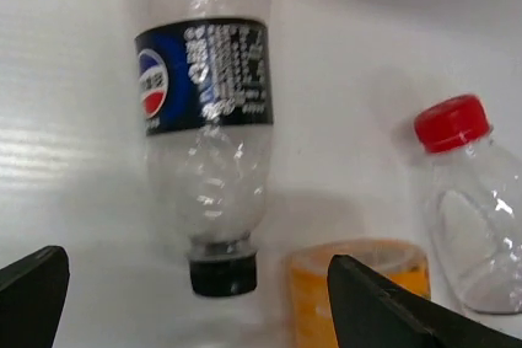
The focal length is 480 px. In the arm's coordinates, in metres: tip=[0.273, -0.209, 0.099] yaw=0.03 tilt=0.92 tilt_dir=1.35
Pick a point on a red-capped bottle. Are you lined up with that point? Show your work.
Red-capped bottle: at (504, 230)
Spot straight below the gripper: (148, 244)
Offset right in the picture ≈ 0.161 m
Offset up in the picture ≈ 0.007 m
Picture right, in the arm's axes = (cos(yaw), sin(yaw)) = (cos(0.03), sin(0.03)) = (1.000, 0.030)
Picture up, in the arm's axes = (-sin(yaw), cos(yaw)) = (-0.030, 1.000)
Move = offset right · picture right + offset up · picture up = 0.161 · (1.000, 0.030) + 0.007 · (-0.030, 1.000) = (0.161, 0.012) m
Goal = tip + move = (0.273, -0.209) + (0.161, 0.012) = (0.434, -0.197) m
Length of the move = √(0.161² + 0.012²) = 0.161 m
Lined up (within 0.02 m)? 0.161 ≥ 0.02, so no
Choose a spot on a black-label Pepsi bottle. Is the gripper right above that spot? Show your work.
Black-label Pepsi bottle: at (204, 95)
Spot straight below the gripper: (148, 244)
Offset right in the picture ≈ 0.012 m
Offset up in the picture ≈ 0.061 m
Picture right, in the arm's axes = (cos(yaw), sin(yaw)) = (cos(0.03), sin(0.03)) = (1.000, 0.030)
Picture up, in the arm's axes = (-sin(yaw), cos(yaw)) = (-0.030, 1.000)
Move = offset right · picture right + offset up · picture up = 0.012 · (1.000, 0.030) + 0.061 · (-0.030, 1.000) = (0.010, 0.061) m
Goal = tip + move = (0.273, -0.209) + (0.010, 0.061) = (0.283, -0.148) m
Length of the move = √(0.010² + 0.061²) = 0.062 m
Lined up (within 0.02 m)? 0.062 ≥ 0.02, so no
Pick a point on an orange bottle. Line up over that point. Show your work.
Orange bottle: at (315, 335)
Spot straight below the gripper: (148, 244)
Offset right in the picture ≈ 0.066 m
Offset up in the picture ≈ -0.038 m
Picture right, in the arm's axes = (cos(yaw), sin(yaw)) = (cos(0.03), sin(0.03)) = (1.000, 0.030)
Picture up, in the arm's axes = (-sin(yaw), cos(yaw)) = (-0.030, 1.000)
Move = offset right · picture right + offset up · picture up = 0.066 · (1.000, 0.030) + (-0.038) · (-0.030, 1.000) = (0.067, -0.036) m
Goal = tip + move = (0.273, -0.209) + (0.067, -0.036) = (0.340, -0.245) m
Length of the move = √(0.067² + (-0.036)²) = 0.076 m
Lined up before moving (within 0.02 m)? 0.076 ≥ 0.02, so no
